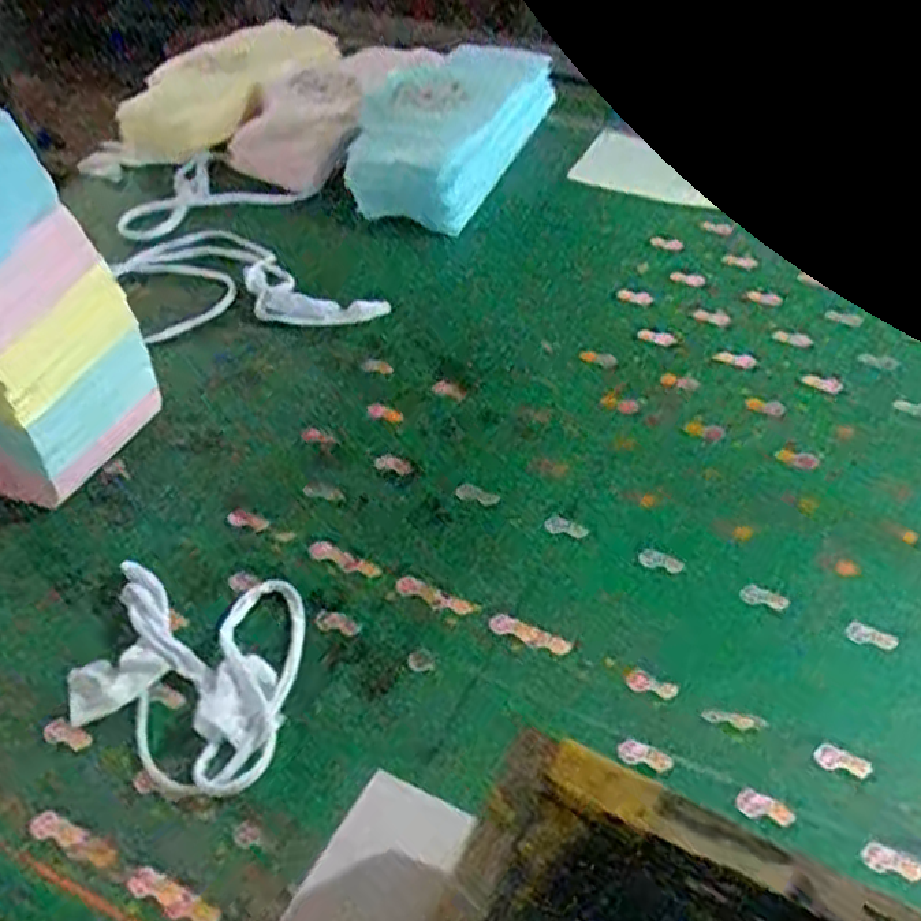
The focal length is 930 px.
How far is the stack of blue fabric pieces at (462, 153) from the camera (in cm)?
108.3
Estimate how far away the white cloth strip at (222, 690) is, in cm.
62.9
